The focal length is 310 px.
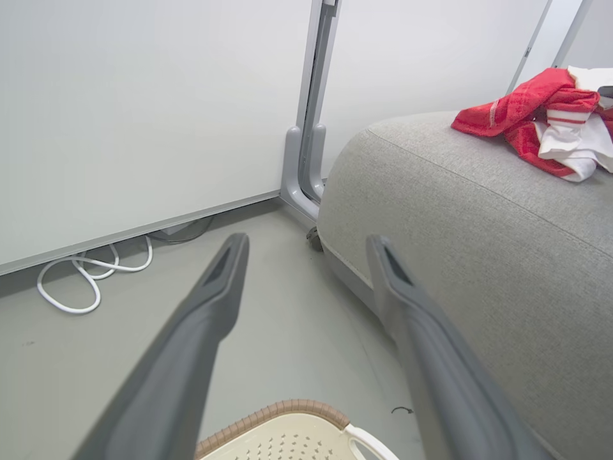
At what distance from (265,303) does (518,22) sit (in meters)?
1.27

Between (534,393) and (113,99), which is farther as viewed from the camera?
(113,99)

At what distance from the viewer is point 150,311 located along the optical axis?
55.1cm

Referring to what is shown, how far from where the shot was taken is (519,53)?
113.2cm

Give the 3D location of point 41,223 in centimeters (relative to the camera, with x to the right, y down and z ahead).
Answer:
(-41.9, -1.0, 49.2)

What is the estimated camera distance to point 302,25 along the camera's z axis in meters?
0.58

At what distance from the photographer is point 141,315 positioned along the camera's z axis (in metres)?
0.54

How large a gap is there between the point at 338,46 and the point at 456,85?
568 mm

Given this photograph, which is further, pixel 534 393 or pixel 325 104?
pixel 325 104

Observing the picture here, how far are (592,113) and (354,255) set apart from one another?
36.3 centimetres

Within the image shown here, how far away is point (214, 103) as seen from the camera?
56.2cm

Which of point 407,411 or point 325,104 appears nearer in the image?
point 407,411

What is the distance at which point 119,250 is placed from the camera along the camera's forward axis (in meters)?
0.65

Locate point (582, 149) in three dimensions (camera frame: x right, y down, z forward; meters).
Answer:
(0.306, -0.089, 0.322)

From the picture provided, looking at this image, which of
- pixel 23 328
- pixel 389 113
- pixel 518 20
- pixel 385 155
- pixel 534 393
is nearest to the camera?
pixel 534 393

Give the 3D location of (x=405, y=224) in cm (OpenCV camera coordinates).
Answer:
(13.3, -0.7, 41.4)

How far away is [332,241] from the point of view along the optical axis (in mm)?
553

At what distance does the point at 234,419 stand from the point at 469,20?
44.31 inches

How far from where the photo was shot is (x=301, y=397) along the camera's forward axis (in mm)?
466

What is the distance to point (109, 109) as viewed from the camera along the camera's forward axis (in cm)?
46.5

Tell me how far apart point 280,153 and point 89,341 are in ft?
1.68

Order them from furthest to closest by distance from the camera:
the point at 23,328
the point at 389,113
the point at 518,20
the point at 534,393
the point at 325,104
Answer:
the point at 518,20, the point at 389,113, the point at 325,104, the point at 23,328, the point at 534,393

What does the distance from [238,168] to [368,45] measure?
1.378ft
